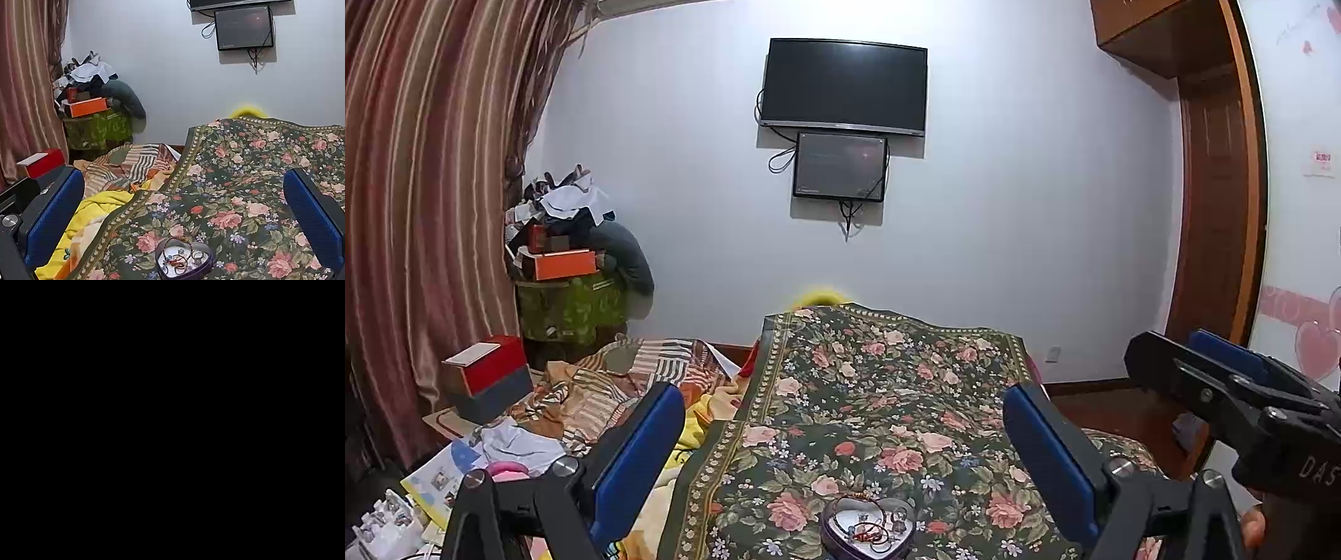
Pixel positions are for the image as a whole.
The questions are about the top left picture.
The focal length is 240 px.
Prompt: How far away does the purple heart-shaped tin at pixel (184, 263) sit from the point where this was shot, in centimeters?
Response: 37.4 centimeters

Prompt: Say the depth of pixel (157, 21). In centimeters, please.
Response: 170.7 centimeters

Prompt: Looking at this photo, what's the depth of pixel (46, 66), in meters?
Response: 1.801 meters

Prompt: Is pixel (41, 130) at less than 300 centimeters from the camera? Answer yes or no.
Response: yes

